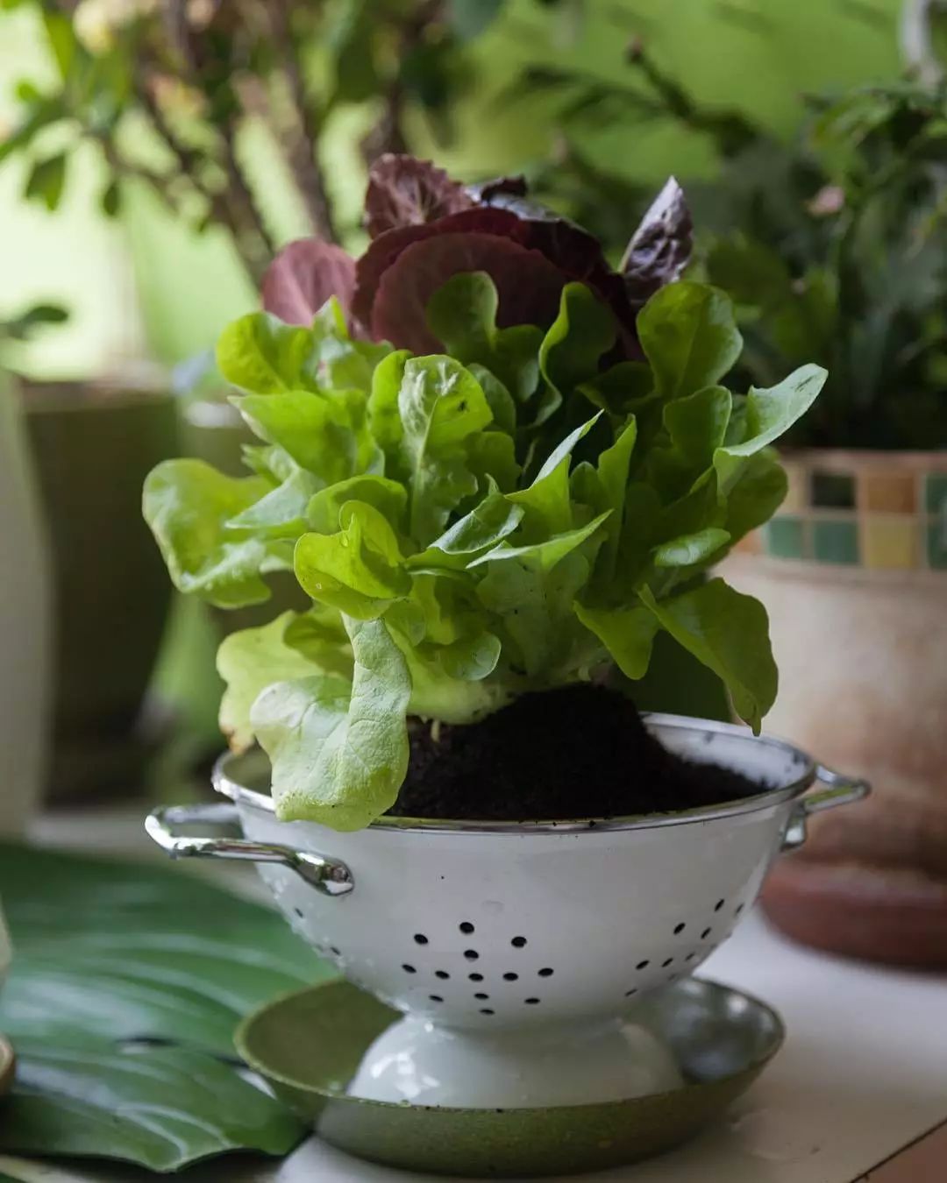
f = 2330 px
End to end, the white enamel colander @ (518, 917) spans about 27 centimetres.
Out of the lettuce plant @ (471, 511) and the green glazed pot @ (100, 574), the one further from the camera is the green glazed pot.
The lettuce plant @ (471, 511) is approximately 26 centimetres in width.
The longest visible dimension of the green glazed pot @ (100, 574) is 27 centimetres.
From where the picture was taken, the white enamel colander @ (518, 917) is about 89 centimetres away.
